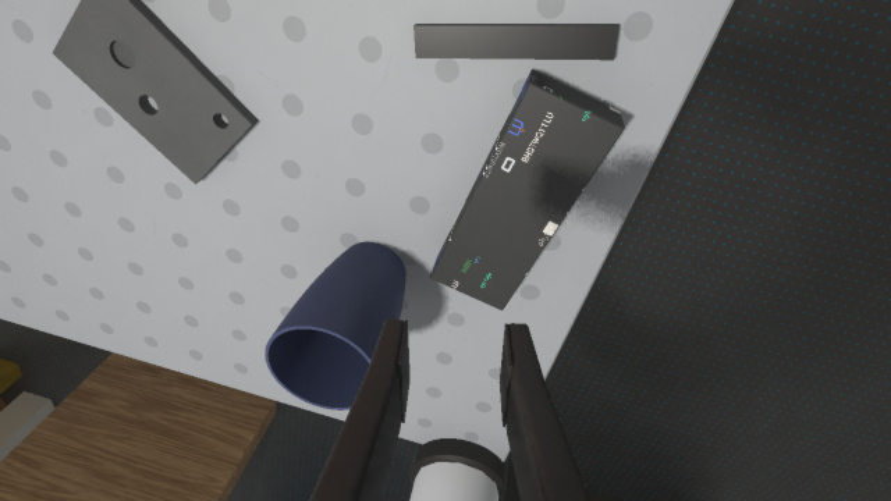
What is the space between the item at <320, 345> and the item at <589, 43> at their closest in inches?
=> 5.0 inches
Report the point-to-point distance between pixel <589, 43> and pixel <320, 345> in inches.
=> 9.4 inches
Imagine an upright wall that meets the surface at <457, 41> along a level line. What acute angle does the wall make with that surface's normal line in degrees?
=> 0°
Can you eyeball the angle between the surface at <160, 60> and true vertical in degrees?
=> 90°
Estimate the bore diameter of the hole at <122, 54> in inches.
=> 0.6 inches
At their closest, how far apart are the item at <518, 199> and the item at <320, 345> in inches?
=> 0.8 inches
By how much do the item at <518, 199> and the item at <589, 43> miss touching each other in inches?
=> 0.2 inches
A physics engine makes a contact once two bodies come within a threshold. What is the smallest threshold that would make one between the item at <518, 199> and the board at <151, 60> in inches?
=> 5.4 inches
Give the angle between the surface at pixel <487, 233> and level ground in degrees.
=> 0°
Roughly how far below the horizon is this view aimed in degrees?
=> 55°
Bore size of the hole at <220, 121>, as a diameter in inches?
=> 0.4 inches
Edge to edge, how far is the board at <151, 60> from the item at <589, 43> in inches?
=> 4.4 inches
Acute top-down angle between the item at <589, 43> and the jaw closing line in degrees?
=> 2°
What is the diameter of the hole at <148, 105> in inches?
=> 0.5 inches
